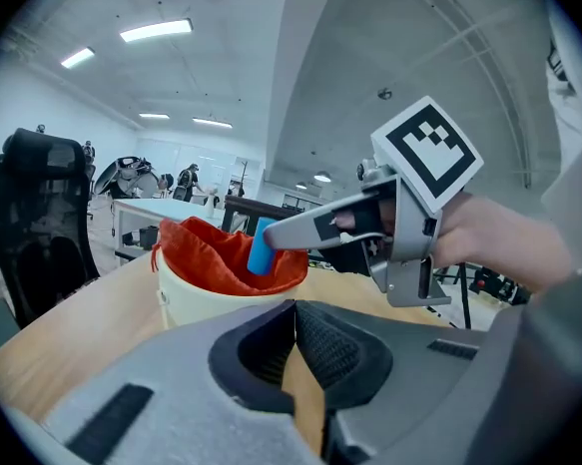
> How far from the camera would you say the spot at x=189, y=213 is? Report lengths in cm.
124 centimeters
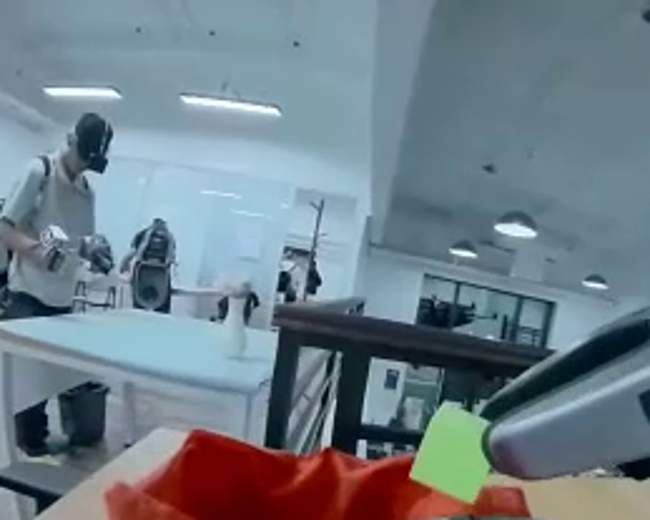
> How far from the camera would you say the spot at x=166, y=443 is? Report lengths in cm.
64 centimeters
